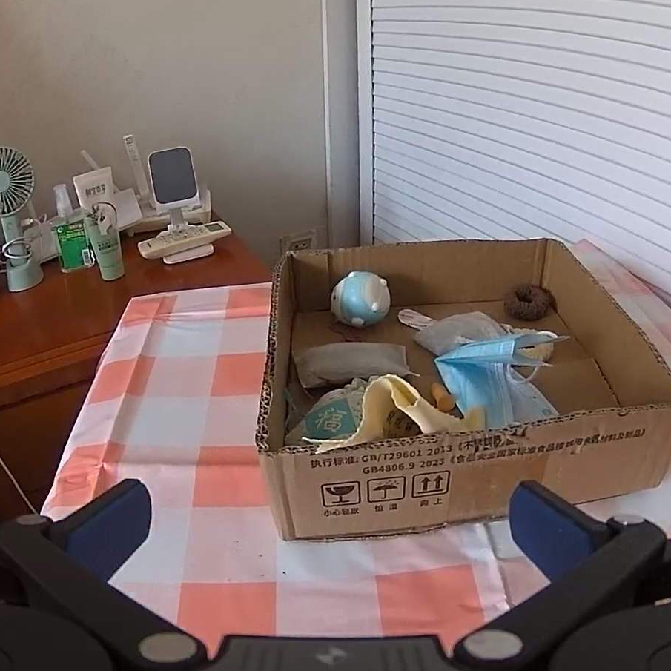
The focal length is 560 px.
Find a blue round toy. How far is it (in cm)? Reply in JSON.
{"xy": [361, 298], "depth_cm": 44.0}
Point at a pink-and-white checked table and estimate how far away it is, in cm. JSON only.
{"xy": [188, 375], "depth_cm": 44.3}
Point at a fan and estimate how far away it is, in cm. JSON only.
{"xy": [0, 182], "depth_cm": 64.6}
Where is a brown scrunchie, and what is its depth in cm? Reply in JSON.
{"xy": [530, 304], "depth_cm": 46.1}
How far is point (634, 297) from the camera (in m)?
0.518
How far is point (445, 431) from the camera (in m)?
0.271
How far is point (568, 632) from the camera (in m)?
0.061
